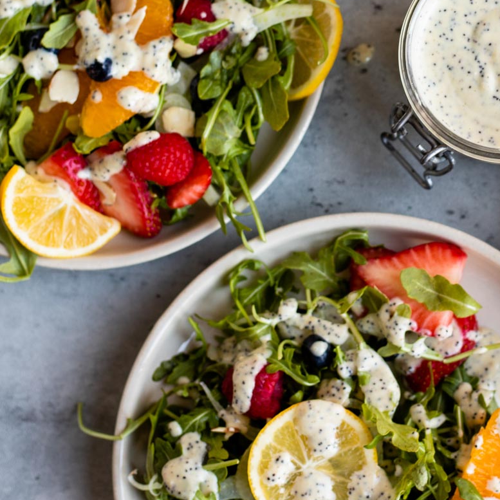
Distance of the sliced strawberry seen at x=427, y=263 from the lens? Round it. Tell me briefly. Answer: It's about 0.56 m away.
how far away is the lemon wheel garnish seen at x=309, y=464 from the camera in this shot
Round it. Tell me briefly. Answer: Around 0.54 m.
Quick one: depth of the lemon slice seen at x=308, y=38? Round it. Tell me briefly. Answer: Approximately 0.56 m.
From the sliced strawberry seen at x=427, y=263, how far is the green salad greens seen at x=401, y=441? Round it. Tell me briefly. Answer: ~0.08 m
Depth of the green salad greens seen at x=401, y=441 from the viewer? Round it. Tell me briefly. Answer: It's 0.53 m away.
What's the distance to the spot at x=335, y=340 from the camera position? Round it. Tell me briefly. Answer: The depth is 0.56 m.
